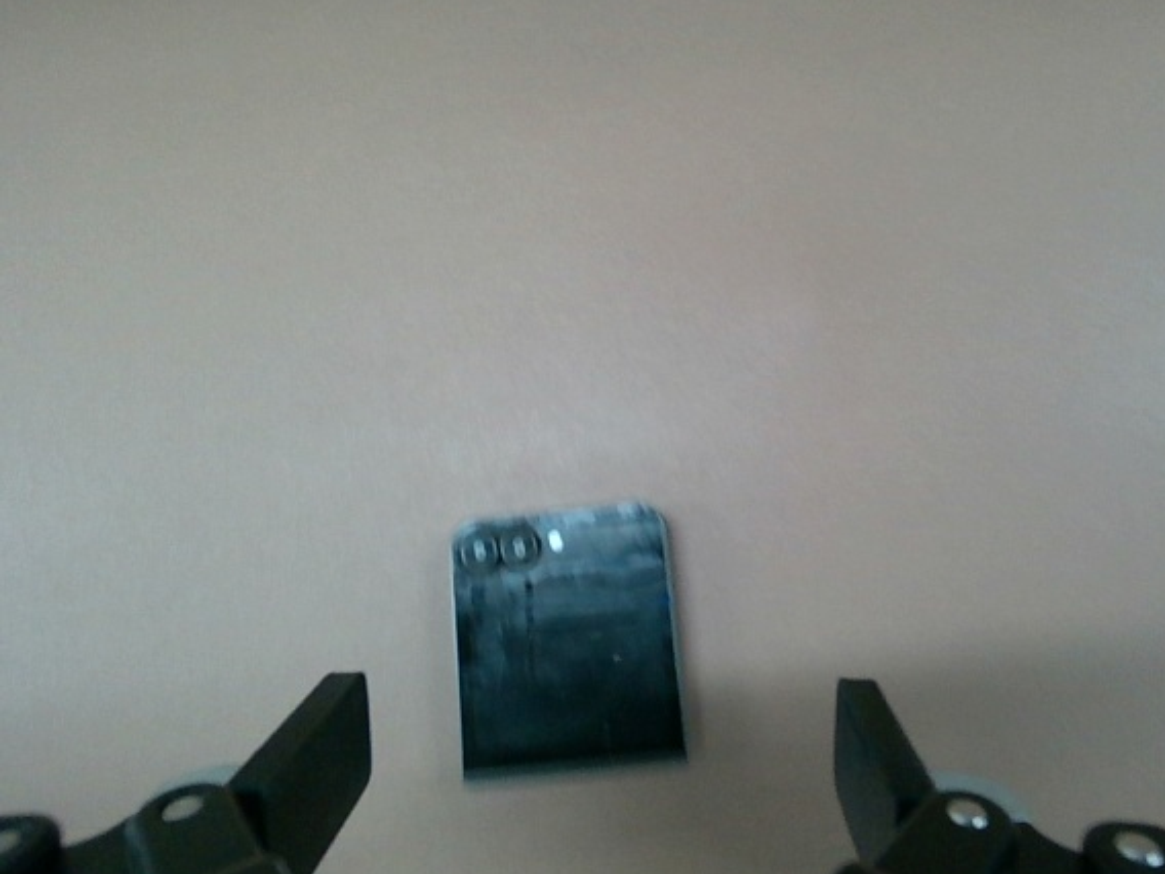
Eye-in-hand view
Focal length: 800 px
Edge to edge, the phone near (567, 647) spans 7.2 centimeters.
